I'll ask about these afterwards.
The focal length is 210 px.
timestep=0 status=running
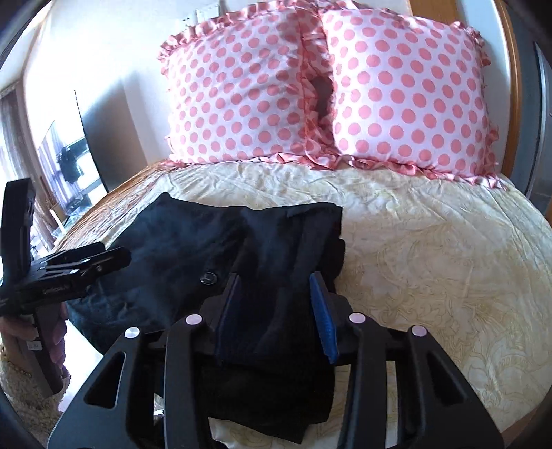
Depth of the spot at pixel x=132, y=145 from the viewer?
The spot at pixel x=132, y=145 sits 0.762 metres from the camera.
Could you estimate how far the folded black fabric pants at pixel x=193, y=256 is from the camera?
The estimated depth of the folded black fabric pants at pixel x=193, y=256 from the camera is 0.212 metres.
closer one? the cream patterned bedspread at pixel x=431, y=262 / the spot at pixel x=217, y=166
Between the spot at pixel x=217, y=166 and the cream patterned bedspread at pixel x=431, y=262, the nearer to the camera turns out to be the cream patterned bedspread at pixel x=431, y=262.
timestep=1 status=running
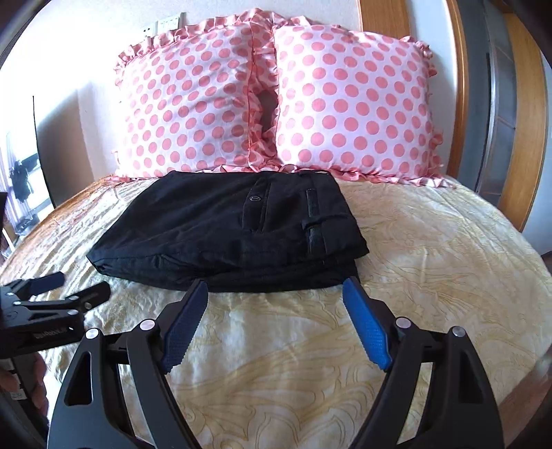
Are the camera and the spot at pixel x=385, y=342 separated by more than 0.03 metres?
yes
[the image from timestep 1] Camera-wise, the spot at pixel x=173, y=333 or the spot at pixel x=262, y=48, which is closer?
Of the spot at pixel x=173, y=333 and the spot at pixel x=262, y=48, the shallower in depth is the spot at pixel x=173, y=333.
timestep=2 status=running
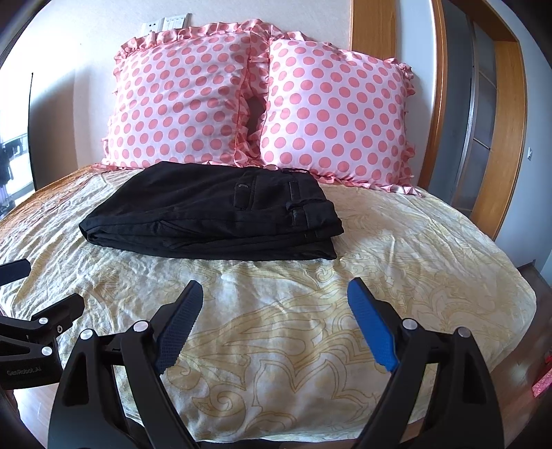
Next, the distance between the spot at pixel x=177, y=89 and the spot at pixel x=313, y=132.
The distance from the spot at pixel x=177, y=89 to the spot at pixel x=313, y=132 is 0.362 metres.
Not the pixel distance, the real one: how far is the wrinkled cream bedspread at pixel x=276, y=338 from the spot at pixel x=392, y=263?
The direct distance between the wrinkled cream bedspread at pixel x=276, y=338 and the spot at pixel x=392, y=263 works out to 0.165 metres.
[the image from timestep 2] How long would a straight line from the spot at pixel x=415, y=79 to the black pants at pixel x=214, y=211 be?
The segment joining the spot at pixel x=415, y=79 and the black pants at pixel x=214, y=211 has a length of 0.782 metres.
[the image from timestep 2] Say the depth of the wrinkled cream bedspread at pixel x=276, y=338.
The distance from the camera to the wrinkled cream bedspread at pixel x=276, y=338 comes out to 0.136 metres.
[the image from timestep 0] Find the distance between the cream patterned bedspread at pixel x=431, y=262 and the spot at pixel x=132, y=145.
The 3D distance between the cream patterned bedspread at pixel x=431, y=262 and the spot at pixel x=132, y=145 comes to 1.089 metres.
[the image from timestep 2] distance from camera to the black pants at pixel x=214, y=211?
Relative to the camera, the black pants at pixel x=214, y=211 sit at a depth of 0.212 metres.
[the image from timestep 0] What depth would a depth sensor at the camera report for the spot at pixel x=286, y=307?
From the lens, the spot at pixel x=286, y=307 is about 0.144 metres away.
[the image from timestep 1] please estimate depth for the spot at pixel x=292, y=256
Measured from the camera, the spot at pixel x=292, y=256 is 0.179 metres away.
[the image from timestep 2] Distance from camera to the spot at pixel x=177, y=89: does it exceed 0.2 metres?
yes
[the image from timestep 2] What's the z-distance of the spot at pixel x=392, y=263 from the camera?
The distance between the lens and the spot at pixel x=392, y=263 is 0.221 metres.
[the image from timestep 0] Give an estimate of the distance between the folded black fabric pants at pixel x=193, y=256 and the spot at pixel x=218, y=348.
From the folded black fabric pants at pixel x=193, y=256 to the spot at pixel x=218, y=348 it is 0.162 metres.
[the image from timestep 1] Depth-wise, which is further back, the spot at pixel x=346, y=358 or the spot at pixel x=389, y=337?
Of the spot at pixel x=346, y=358 and the spot at pixel x=389, y=337, the one sitting further away is the spot at pixel x=346, y=358.
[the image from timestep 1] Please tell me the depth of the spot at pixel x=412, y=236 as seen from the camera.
In camera coordinates, the spot at pixel x=412, y=236 has a depth of 0.242 metres.
